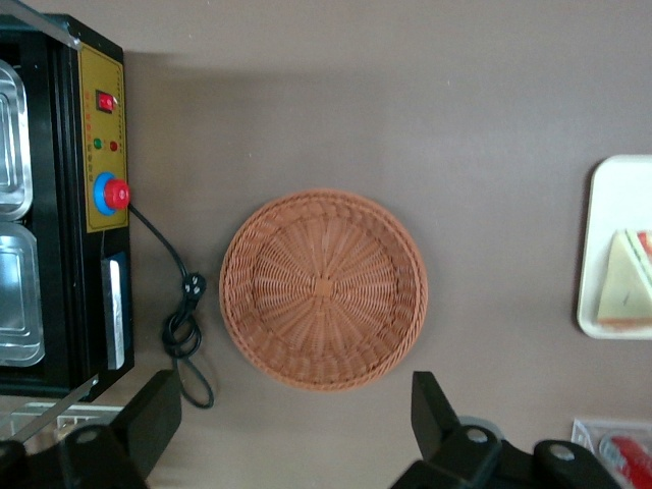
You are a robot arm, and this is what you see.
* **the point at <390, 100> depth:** 56.0 centimetres.
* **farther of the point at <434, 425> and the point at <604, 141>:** The point at <604, 141>.
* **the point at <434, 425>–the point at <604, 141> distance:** 60.0 centimetres.
